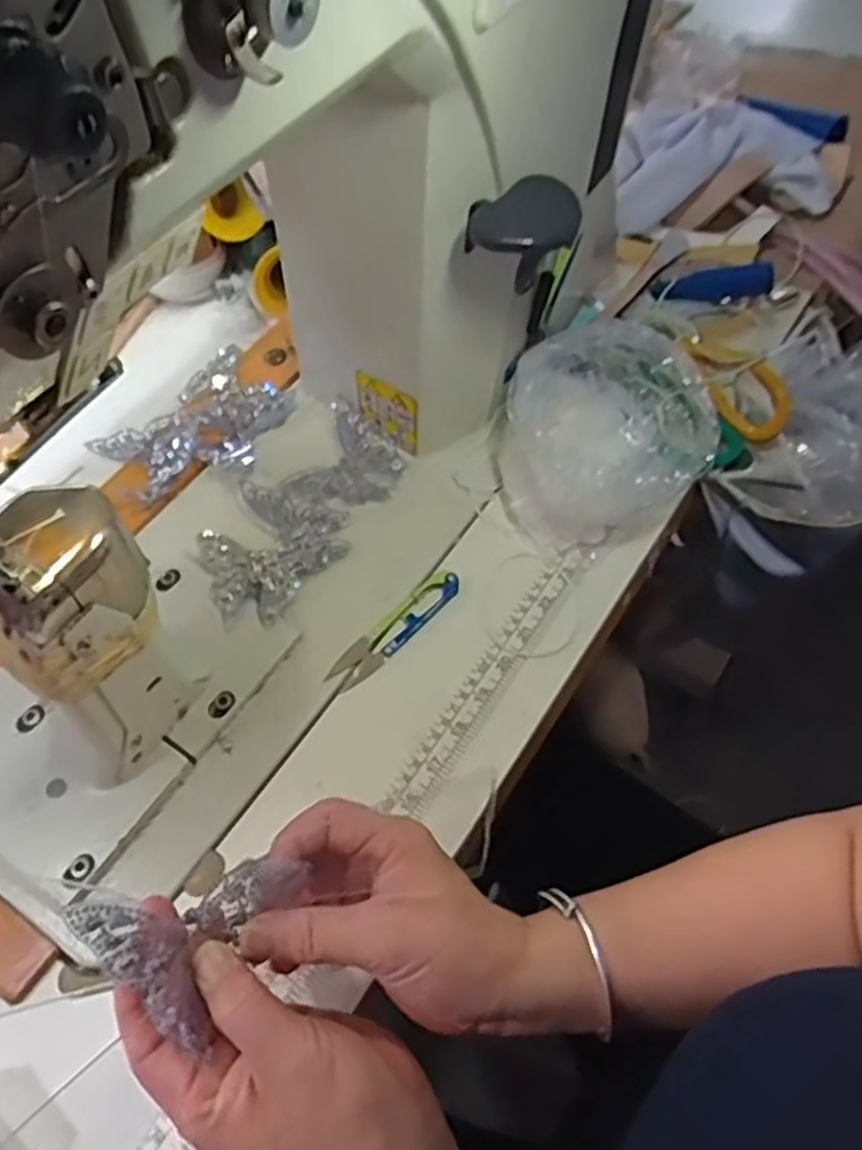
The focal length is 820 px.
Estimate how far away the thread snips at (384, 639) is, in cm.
51.9
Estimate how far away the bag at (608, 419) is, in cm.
53.8
